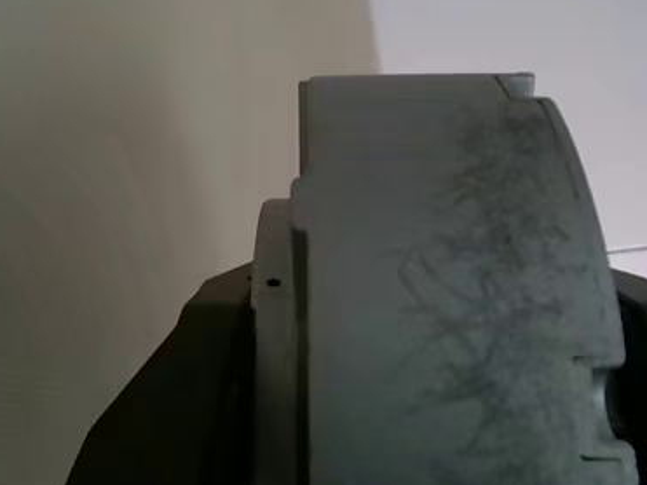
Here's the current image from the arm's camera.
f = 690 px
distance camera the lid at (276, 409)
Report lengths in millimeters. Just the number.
72
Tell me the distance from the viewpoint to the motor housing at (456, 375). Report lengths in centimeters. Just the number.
6.4
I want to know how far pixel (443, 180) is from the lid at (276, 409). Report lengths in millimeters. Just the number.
30
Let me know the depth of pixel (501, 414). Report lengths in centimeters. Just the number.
6.3
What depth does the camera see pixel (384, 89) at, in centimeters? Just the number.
8.5
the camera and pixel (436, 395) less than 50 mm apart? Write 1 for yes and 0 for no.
0
